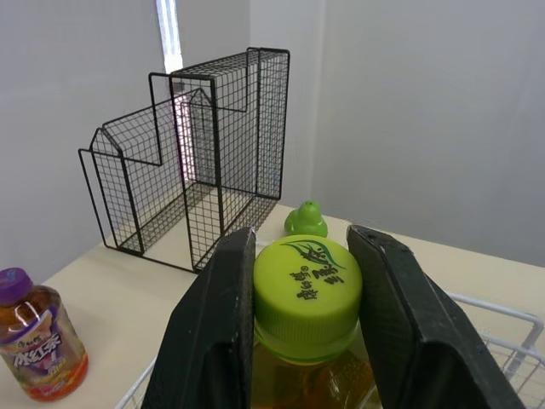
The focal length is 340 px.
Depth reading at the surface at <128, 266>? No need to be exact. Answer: Roughly 54 centimetres.
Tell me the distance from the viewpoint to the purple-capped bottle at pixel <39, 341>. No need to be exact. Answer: I'd estimate 31 centimetres.
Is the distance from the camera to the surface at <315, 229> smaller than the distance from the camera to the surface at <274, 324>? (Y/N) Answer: N
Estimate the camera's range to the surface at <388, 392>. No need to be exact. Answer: It's roughly 7 centimetres from the lens.
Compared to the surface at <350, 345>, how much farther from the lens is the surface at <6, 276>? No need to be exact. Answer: 21 centimetres more distance.
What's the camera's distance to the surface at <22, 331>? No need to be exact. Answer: Its depth is about 30 centimetres.
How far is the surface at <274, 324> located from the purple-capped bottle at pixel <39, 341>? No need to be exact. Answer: Around 34 centimetres, point to point.
